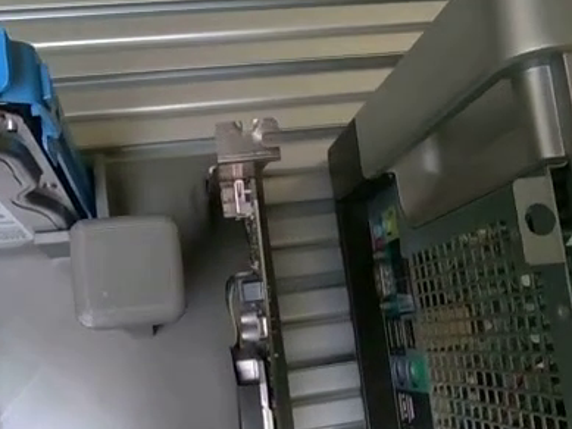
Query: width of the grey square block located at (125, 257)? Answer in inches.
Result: Approx. 1.1 in.
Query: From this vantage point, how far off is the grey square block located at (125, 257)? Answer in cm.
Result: Approx. 14.9 cm.
